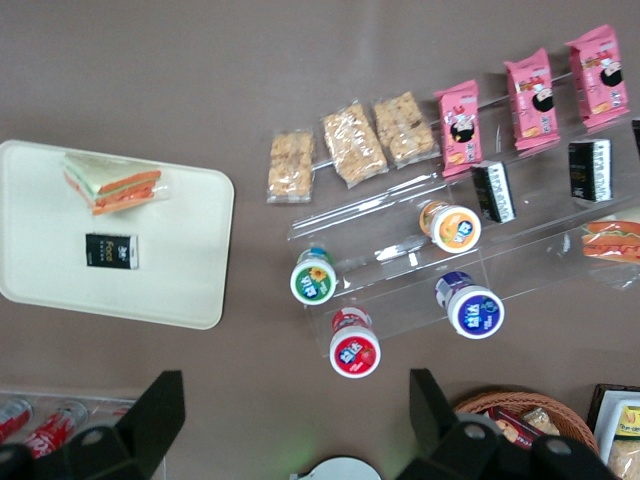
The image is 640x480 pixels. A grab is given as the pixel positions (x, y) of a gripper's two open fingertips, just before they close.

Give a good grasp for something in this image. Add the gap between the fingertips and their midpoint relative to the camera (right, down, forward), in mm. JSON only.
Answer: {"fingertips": [[265, 164], [320, 168]], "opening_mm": 83, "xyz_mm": [-48, -111, 578]}

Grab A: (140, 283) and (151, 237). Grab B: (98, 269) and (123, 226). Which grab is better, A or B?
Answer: B

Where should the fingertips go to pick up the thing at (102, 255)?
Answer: [[114, 226], [115, 270]]

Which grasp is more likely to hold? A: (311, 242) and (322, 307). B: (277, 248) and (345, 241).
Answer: A

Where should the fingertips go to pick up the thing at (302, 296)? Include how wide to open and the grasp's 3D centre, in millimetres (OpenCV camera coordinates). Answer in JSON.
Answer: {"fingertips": [[284, 271], [343, 280]], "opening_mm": 75, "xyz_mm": [-13, 45, 491]}

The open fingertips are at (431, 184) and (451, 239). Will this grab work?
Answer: No

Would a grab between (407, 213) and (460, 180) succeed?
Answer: No

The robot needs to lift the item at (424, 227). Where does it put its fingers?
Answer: [[434, 253], [464, 199]]

